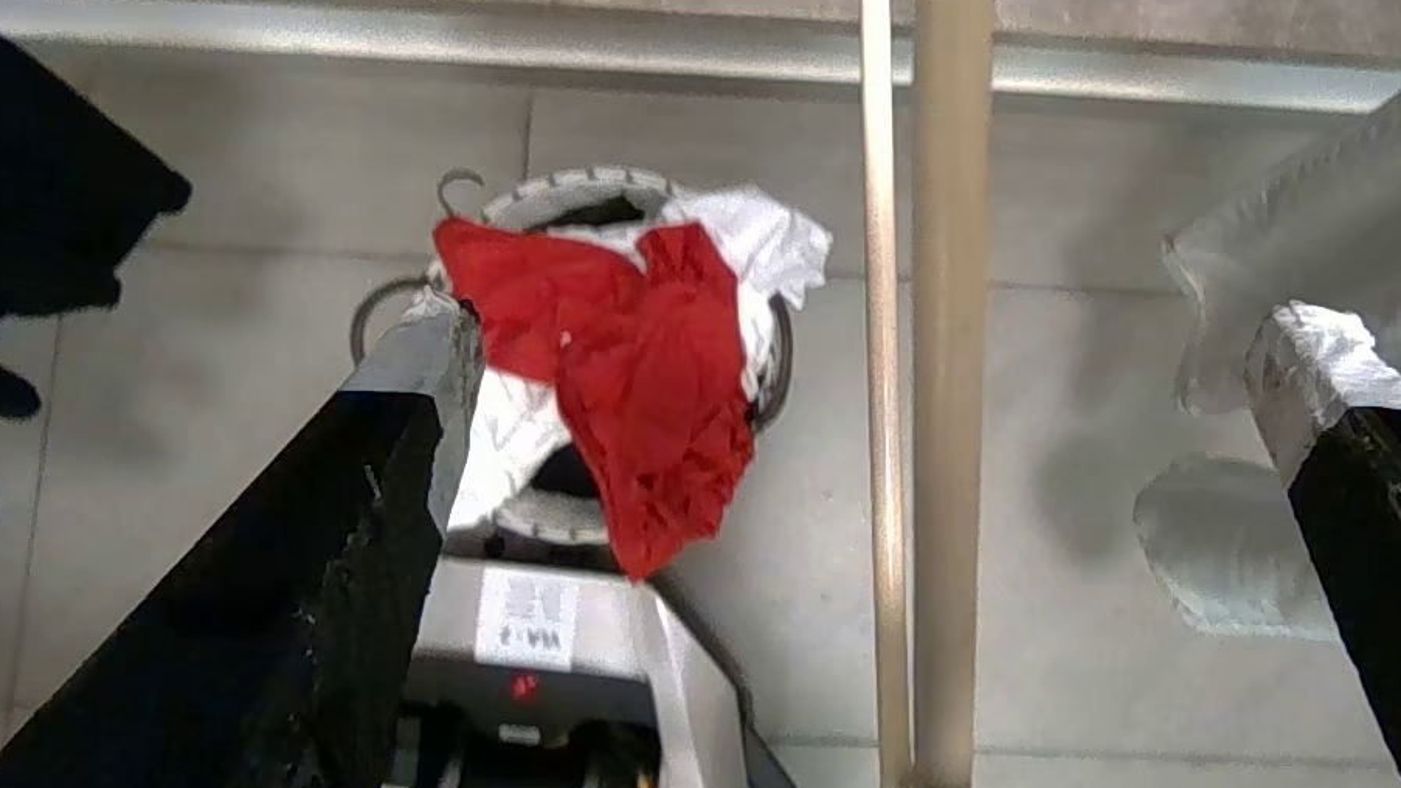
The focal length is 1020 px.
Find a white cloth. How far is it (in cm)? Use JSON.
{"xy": [773, 245], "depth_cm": 95.6}
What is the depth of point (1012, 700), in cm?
127.1
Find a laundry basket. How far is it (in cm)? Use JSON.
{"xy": [607, 196], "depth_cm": 100.2}
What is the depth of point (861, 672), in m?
1.274
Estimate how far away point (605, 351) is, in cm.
90.9
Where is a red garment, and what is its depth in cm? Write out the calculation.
Position in the image: (615, 331)
Endpoints: (557, 392), (735, 279)
Apparent size = sqrt((735 - 557)^2 + (392 - 279)^2) = 211 px
True size: about 19.1 cm
Distance from the camera = focal length * true size / apparent size = 1020 * 19.1 / 211 = 92.3 cm
